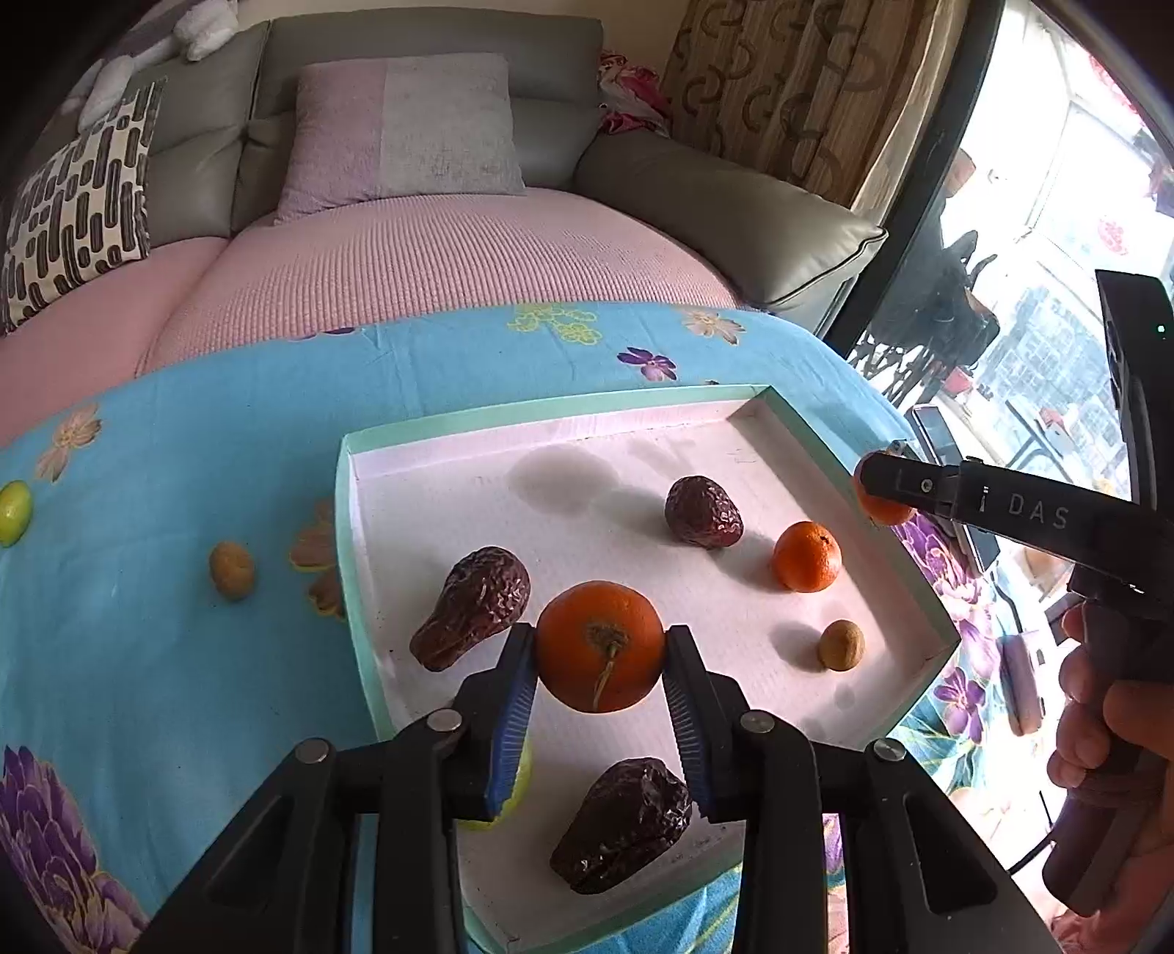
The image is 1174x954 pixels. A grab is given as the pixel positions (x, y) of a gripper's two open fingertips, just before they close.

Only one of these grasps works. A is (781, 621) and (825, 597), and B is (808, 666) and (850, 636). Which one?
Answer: B

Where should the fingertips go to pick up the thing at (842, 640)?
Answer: [[823, 609], [838, 699]]

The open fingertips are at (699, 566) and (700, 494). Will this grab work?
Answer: Yes

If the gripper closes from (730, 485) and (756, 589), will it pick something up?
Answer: No

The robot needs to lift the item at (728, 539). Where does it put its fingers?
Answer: [[635, 541], [747, 513]]

